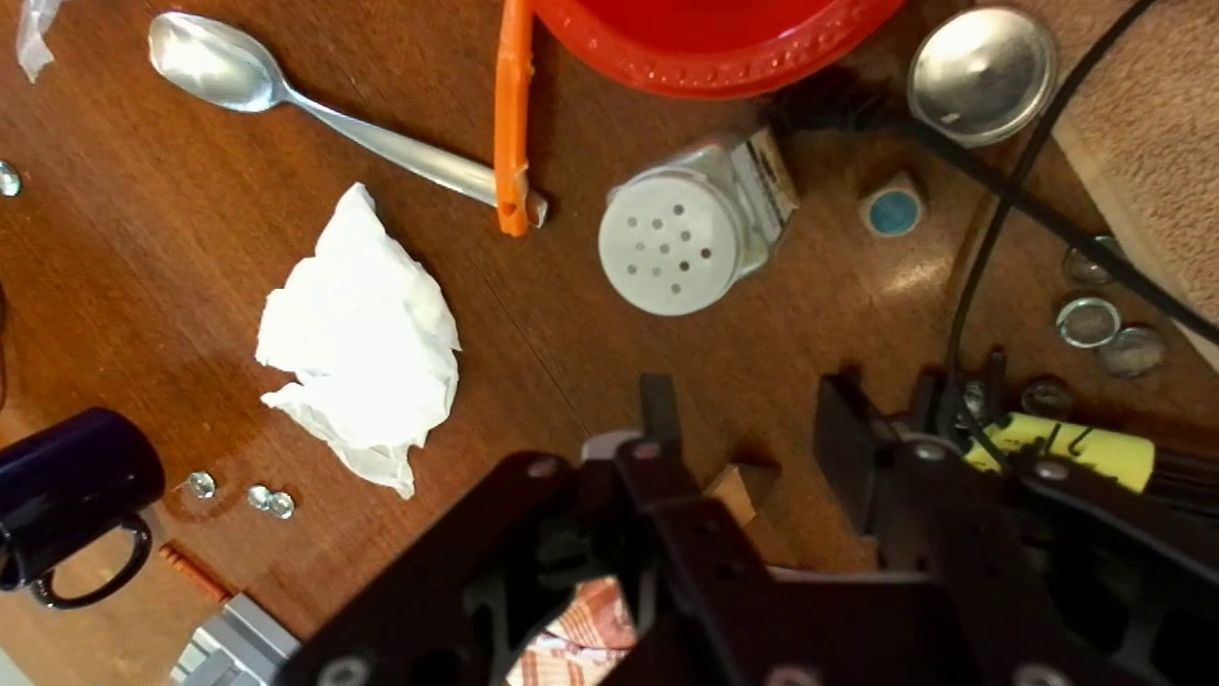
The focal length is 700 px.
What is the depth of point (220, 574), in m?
0.526
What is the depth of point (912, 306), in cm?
27.7
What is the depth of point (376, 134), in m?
0.315
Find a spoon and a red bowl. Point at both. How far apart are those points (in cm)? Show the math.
Spoon: at (205, 55), depth: about 32.0 cm
Red bowl: at (683, 49), depth: about 22.7 cm
Gap in the image plane: about 21.2 cm
Depth gap = 32.0 - 22.7 = 9.3 cm
Distance = sqrt(gap in the image plane^2 + depth gap^2) = sqrt(21.2^2 + 9.3^2) = 23.2 cm
